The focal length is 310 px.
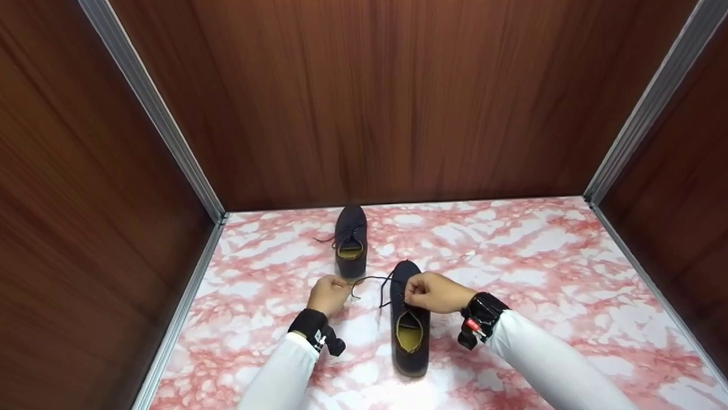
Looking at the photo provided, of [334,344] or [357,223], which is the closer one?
[334,344]

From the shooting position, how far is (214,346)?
0.691 m

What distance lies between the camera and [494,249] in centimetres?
82.9

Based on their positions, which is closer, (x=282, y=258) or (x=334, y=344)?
(x=334, y=344)

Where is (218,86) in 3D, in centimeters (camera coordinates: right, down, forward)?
(-34.7, -28.2, 73.1)

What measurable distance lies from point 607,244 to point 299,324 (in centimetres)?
80.9

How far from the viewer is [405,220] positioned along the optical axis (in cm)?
92.4

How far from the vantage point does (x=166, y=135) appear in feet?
2.574

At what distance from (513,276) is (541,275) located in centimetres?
6.4

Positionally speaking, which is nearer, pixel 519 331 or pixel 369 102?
pixel 519 331

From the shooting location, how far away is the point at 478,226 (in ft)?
2.912

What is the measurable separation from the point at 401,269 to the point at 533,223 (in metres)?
0.423

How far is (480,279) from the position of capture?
30.25 inches

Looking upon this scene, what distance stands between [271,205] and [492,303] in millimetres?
731

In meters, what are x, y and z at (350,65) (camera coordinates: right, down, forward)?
(-0.030, -0.319, 0.707)

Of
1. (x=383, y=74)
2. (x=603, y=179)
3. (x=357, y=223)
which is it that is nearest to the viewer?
(x=383, y=74)

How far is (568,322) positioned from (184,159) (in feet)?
3.408

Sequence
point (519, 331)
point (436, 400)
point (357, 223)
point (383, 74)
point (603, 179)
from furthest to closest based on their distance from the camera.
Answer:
point (603, 179), point (357, 223), point (383, 74), point (436, 400), point (519, 331)

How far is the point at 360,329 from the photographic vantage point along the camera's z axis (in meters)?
0.697

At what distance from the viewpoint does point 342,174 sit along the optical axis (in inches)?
36.32

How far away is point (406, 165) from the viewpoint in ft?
2.963

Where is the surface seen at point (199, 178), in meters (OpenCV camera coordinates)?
(-0.489, -0.077, 0.906)

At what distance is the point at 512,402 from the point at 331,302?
389 mm
